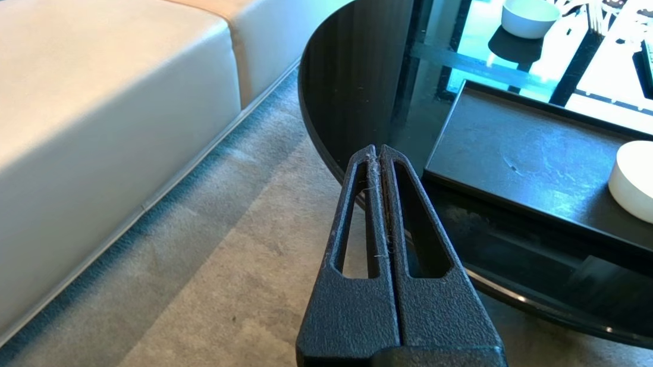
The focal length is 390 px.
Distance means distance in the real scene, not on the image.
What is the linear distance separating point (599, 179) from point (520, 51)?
36.5 centimetres

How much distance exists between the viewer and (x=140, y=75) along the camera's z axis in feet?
2.329

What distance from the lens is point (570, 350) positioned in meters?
0.793

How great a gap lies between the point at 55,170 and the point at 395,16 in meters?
0.704

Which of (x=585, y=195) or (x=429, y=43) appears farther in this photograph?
(x=429, y=43)

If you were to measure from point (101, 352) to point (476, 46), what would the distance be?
37.95 inches

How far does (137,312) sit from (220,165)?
0.457 metres

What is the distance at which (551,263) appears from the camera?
16.73 inches

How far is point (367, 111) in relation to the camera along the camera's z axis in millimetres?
607

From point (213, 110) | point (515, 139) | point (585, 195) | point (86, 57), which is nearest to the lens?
point (585, 195)

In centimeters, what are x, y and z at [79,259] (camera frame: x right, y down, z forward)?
(-45.7, 14.1, 73.8)

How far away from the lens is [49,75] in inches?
26.51

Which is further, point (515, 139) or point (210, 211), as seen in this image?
point (210, 211)

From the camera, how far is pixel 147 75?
2.365ft

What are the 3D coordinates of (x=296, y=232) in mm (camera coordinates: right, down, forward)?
(-74, 124, 980)

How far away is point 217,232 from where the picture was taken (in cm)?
98.2

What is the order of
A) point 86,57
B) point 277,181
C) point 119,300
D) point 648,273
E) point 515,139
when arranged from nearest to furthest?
point 648,273 → point 515,139 → point 86,57 → point 119,300 → point 277,181

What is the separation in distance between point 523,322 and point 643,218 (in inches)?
18.33

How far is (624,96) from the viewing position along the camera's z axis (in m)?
0.663

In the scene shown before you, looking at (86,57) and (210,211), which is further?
(210,211)

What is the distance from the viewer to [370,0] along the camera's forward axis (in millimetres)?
887

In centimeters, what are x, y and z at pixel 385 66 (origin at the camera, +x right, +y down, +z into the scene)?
(10.8, -21.3, 70.1)

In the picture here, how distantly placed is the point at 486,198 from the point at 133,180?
2.168 ft
